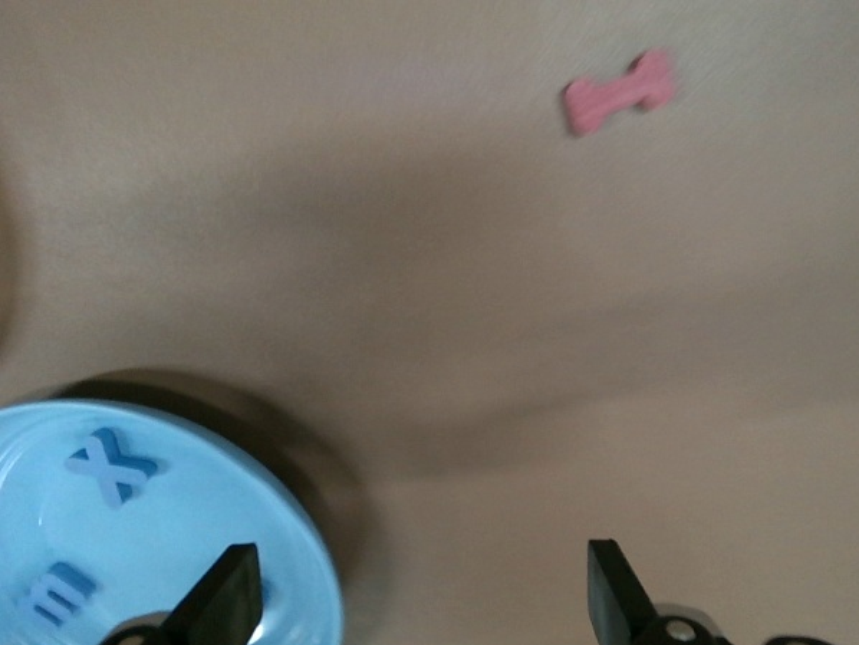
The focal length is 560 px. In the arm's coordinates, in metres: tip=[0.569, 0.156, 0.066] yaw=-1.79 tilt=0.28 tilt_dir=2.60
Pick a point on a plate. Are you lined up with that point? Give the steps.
Plate: at (216, 504)
Spot straight below the gripper: (450, 425)
Gap right in the image ≈ -0.106 m
Gap up in the image ≈ -0.042 m
Image right, in the arm's axes = (cos(yaw), sin(yaw)) = (cos(-1.79), sin(-1.79)) = (-0.217, -0.976)
Image up, in the arm's axes = (-sin(yaw), cos(yaw)) = (0.976, -0.217)
Move = gap right × image right + gap up × image up = -0.106 × (-0.217, -0.976) + (-0.042) × (0.976, -0.217) = (-0.018, 0.113) m
Goal = tip + move = (0.569, 0.156) + (-0.018, 0.113) = (0.551, 0.269) m
Distance to move = √((-0.018)² + 0.113²) = 0.114 m
Lined up (within 0.02 m)? 0.114 ≥ 0.02, so no
